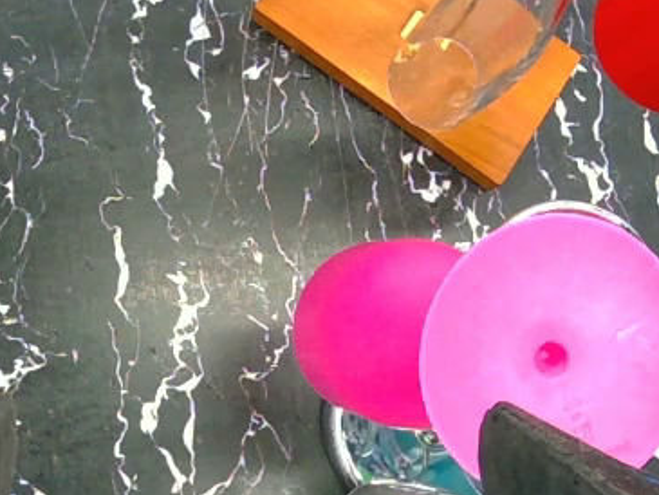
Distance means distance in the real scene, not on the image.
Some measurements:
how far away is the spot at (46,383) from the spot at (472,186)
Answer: 33.0cm.
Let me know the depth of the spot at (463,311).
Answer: 20.2cm.
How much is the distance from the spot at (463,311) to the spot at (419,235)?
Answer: 36.9cm.
